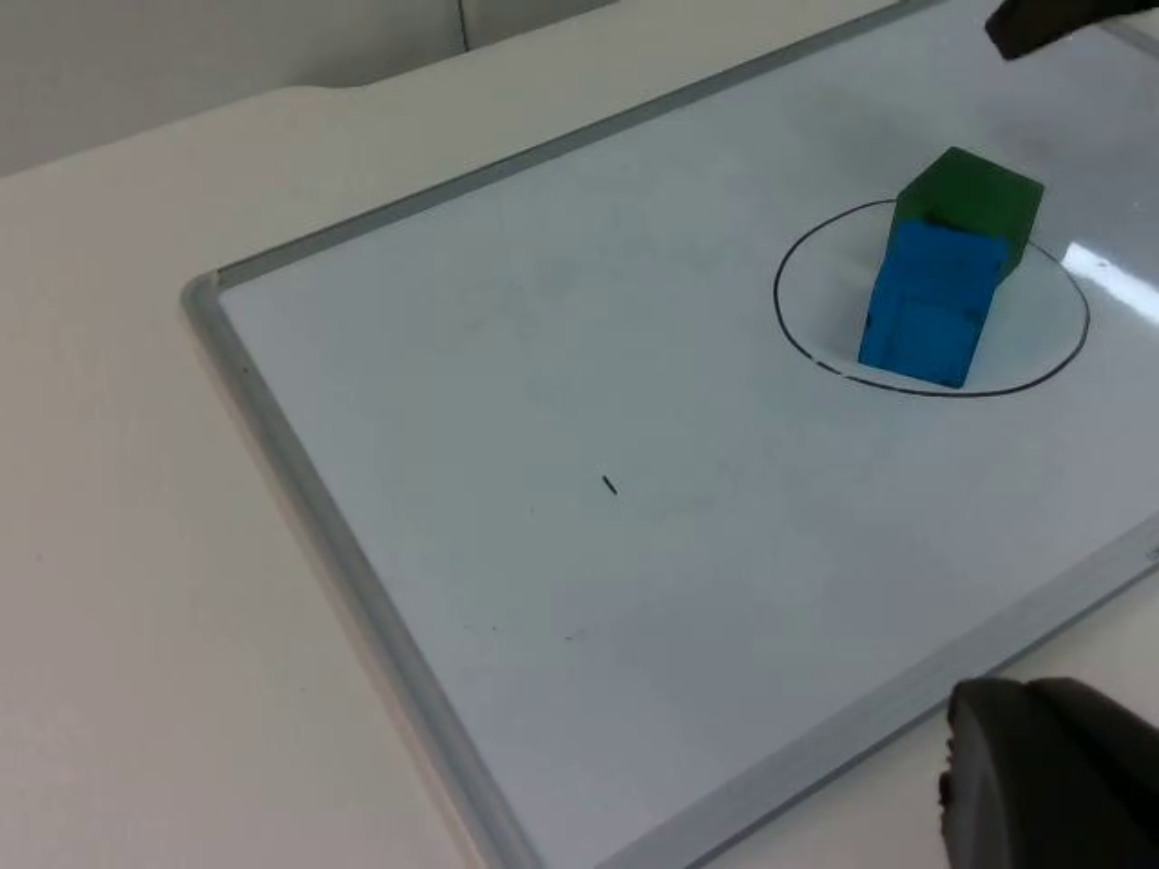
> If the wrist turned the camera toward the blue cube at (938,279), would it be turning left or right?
right
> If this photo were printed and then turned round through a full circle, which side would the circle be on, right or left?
right
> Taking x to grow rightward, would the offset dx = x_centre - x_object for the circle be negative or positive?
negative
